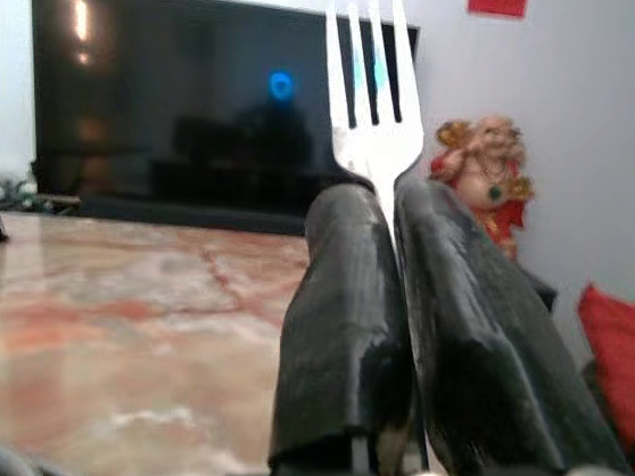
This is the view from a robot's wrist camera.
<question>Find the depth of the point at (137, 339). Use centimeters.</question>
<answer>roughly 45.3 centimeters</answer>
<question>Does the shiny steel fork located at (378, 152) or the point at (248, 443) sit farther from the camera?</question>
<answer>the point at (248, 443)</answer>
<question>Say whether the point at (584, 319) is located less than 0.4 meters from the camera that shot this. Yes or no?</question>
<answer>no</answer>
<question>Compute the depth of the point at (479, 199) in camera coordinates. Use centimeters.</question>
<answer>roughly 121.0 centimeters</answer>
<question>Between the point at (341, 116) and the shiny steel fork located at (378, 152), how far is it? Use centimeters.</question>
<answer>roughly 2.2 centimeters</answer>
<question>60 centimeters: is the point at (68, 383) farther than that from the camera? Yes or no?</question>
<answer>no</answer>
